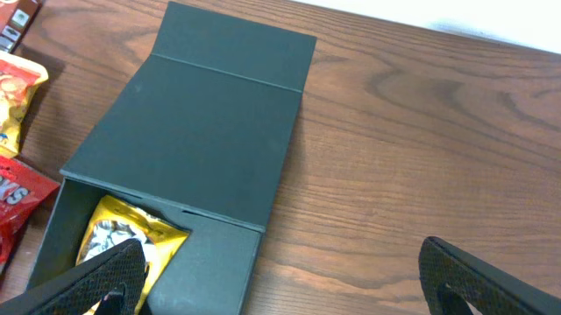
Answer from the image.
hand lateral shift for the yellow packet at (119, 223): left: 0.177 metres
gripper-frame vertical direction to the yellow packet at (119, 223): down
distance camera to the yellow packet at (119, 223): 0.314 metres
